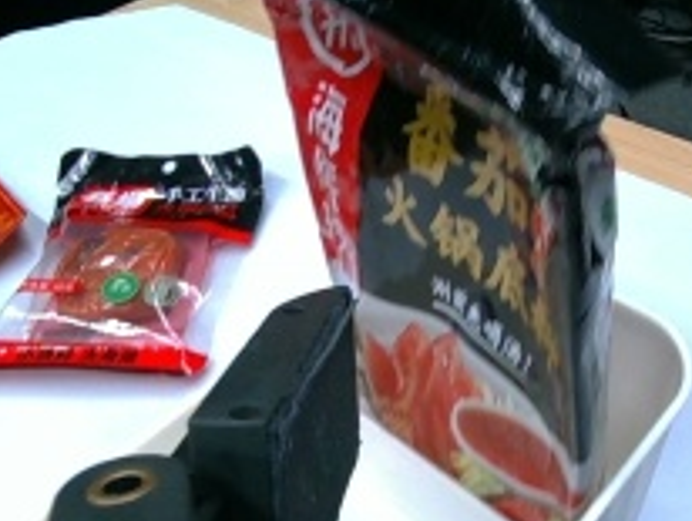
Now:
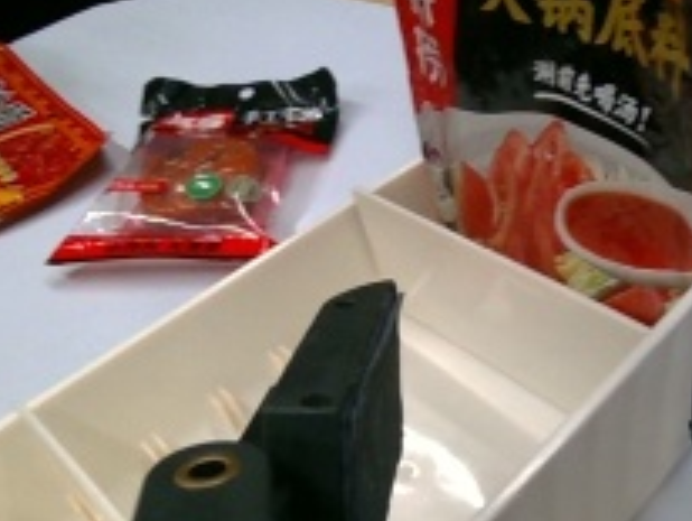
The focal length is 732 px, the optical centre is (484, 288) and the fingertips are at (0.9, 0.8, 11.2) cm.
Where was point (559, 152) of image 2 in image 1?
[453, 362]
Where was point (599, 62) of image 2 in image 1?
[488, 300]
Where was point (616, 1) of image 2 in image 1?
[502, 260]
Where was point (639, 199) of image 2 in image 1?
[523, 430]
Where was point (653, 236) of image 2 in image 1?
[535, 463]
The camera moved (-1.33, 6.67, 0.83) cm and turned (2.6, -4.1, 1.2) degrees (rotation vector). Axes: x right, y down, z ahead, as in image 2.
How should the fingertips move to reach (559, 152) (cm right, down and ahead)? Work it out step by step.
In image 1: (453, 362)
Lens distortion: small
Corrected for the turn = (453, 362) rotated by (-2.6, 4.1, -1.2) degrees = (507, 396)
Parallax in y = 396 - 152 = 244 px
Pixels from centre = 396 - 288 = 108 px
Depth = (focal length * move down - pixels from centre * move ahead) / parallax = (732 * 6.67 - 108 * 0.83) / 244 = (4882.44 - 89.64) / 244 = 4792.8 / 244 = 19.6 cm
Right of the camera = (x - centre x) * depth / focal length = (559 - 484) * 19.6 / 732 = 2.0 cm
Down from the camera = (y - centre y) * depth / focal length = (152 - 288) * 19.6 / 732 = -3.6 cm
Offset = (right, down, depth) - fingertips = (2.0, -3.6, 19.6) - (0.9, 0.8, 11.2) = (1.1, -4.4, 8.4) cm
Would the fingertips close on that exact spot? no
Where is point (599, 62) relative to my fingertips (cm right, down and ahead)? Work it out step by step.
In image 1: (488, 300)
Lens distortion: small
Corrected for the turn = (488, 300) rotated by (-2.6, 4.1, -1.2) degrees = (541, 333)
Parallax in y = 333 - 62 = 271 px
Pixels from centre = 333 - 288 = 45 px
Depth = (focal length * move down - pixels from centre * move ahead) / parallax = (732 * 6.67 - 45 * 0.83) / 271 = (4882.44 - 37.35) / 271 = 4845.09 / 271 = 17.9 cm
Right of the camera = (x - centre x) * depth / focal length = (599 - 484) * 17.9 / 732 = 2.8 cm
Down from the camera = (y - centre y) * depth / focal length = (62 - 288) * 17.9 / 732 = -5.5 cm
Offset = (right, down, depth) - fingertips = (2.8, -5.5, 17.9) - (0.9, 0.8, 11.2) = (1.9, -6.3, 6.7) cm
Would the fingertips close on that exact spot? no
